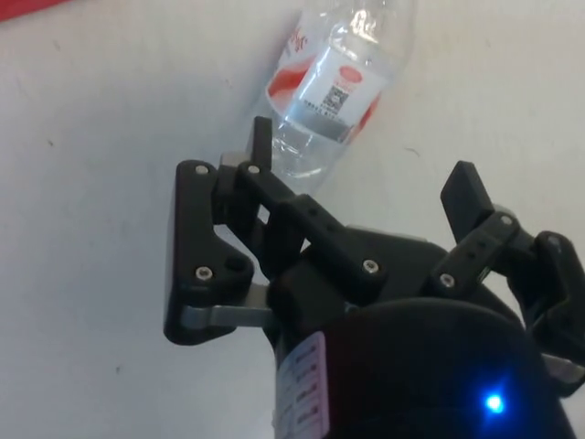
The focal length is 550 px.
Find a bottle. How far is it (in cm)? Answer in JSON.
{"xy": [348, 48], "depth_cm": 30.2}
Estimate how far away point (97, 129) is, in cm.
37.3
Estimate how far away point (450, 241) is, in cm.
48.7
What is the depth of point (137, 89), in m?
0.36
